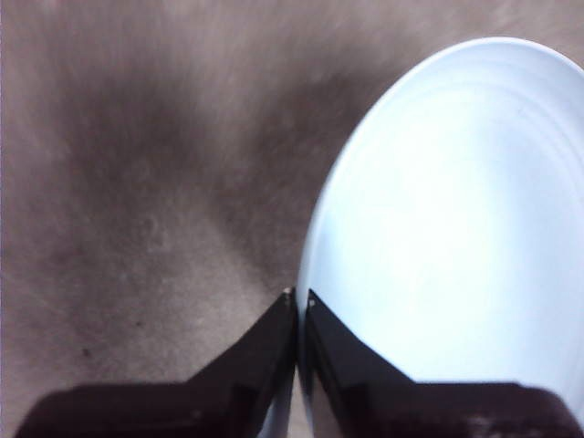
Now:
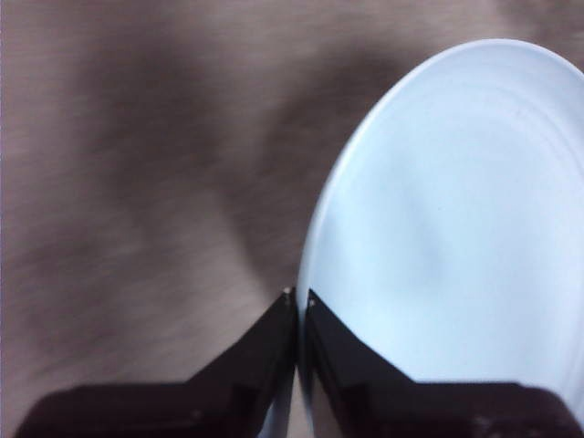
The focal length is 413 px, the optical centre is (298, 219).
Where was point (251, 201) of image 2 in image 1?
[246, 205]
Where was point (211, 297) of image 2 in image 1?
[207, 297]
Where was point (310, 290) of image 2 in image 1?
on the gripper
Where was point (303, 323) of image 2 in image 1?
on the gripper
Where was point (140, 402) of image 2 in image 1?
on the gripper
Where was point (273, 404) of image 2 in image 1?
on the gripper
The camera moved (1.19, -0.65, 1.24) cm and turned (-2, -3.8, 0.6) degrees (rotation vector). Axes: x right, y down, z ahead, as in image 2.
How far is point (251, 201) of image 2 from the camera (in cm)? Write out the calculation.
Same point in image 1: (246, 205)
Lens distortion: small
Without the rotation = (246, 205) rotated by (2, 3.8, -0.6) degrees = (273, 191)
Parallax in x = 273 − 251 = 22 px
Pixels from centre = 273 − 298 = -25 px
Depth = (focal length × move right − pixels from centre × move ahead) / parallax = (413 × 1.19 − (-25) × 1.24) / 22 = (491.47 − (-31)) / 22 = 522.47 / 22 = 23.7 cm
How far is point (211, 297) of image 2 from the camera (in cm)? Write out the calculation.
Same point in image 1: (207, 297)
Lens distortion: small
Without the rotation = (207, 297) rotated by (2, 3.8, -0.6) degrees = (237, 282)
Parallax in x = 237 − 211 = 26 px
Pixels from centre = 237 − 298 = -61 px
Depth = (focal length × move right − pixels from centre × move ahead) / parallax = (413 × 1.19 − (-61) × 1.24) / 26 = (491.47 − (-75.64)) / 26 = 567.11 / 26 = 21.8 cm
